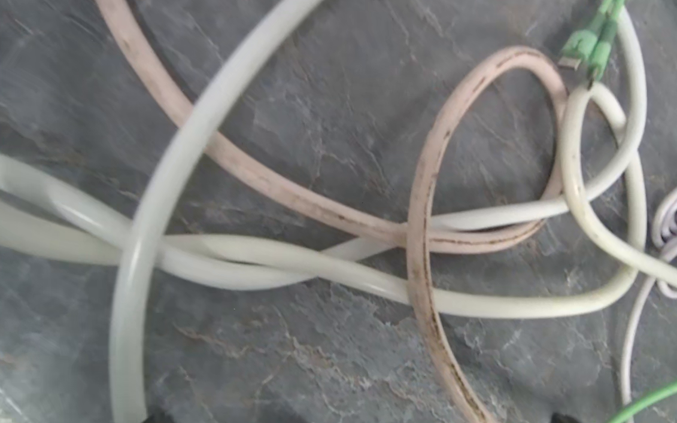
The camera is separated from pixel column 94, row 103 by 0.11 m.
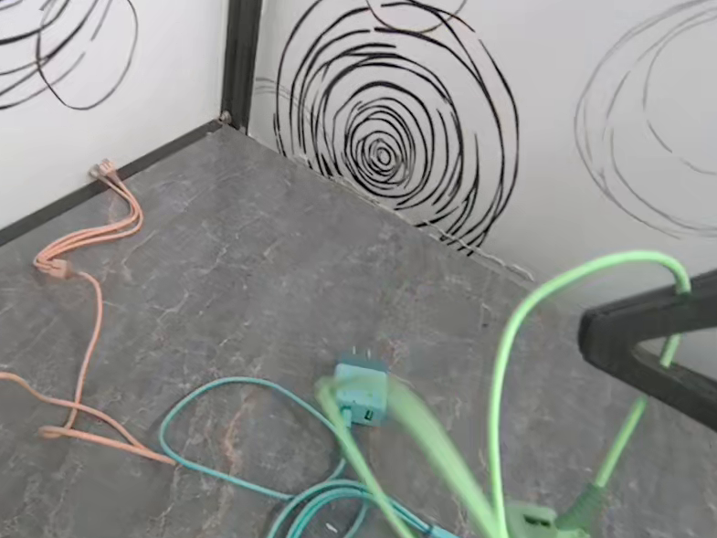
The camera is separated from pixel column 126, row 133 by 0.67 m.
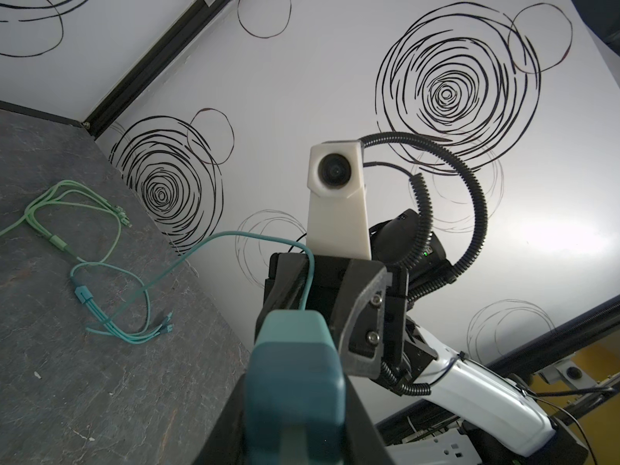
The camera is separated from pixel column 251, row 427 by 0.07 m.
